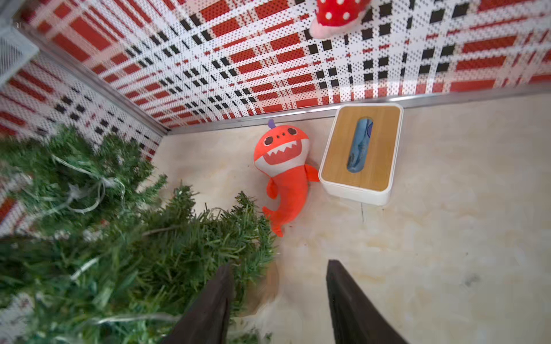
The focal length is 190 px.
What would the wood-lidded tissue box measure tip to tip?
Probably 18.5 cm.
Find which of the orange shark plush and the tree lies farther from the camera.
The orange shark plush, it's more distant.
